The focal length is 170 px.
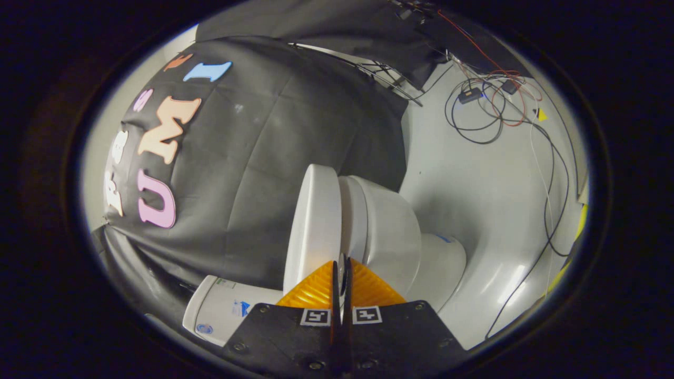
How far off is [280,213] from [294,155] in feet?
0.922

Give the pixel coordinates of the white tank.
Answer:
[218,311]

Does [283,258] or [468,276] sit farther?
[283,258]

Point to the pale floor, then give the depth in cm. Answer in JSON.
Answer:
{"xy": [474, 199], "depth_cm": 41.6}

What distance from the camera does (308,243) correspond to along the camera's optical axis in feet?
0.465

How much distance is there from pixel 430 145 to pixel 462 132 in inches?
7.17

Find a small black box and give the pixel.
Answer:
[469,95]

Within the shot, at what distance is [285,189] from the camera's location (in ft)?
2.198

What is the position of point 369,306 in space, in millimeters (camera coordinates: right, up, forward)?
(16, -69, 75)

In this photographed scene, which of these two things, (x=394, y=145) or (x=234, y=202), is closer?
(x=234, y=202)

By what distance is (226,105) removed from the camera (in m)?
0.537

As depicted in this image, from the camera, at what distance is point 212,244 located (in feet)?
2.053

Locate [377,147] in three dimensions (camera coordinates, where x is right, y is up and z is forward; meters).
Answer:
(0.161, 0.246, 0.722)

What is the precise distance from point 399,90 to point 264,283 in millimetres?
1416

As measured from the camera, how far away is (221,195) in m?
0.612

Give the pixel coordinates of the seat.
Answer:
(352,210)

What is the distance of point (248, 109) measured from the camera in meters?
0.569

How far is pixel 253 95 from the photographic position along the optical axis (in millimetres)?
555

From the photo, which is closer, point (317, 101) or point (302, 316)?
point (302, 316)

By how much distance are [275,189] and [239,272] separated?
0.534 m

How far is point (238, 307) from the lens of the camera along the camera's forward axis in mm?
309
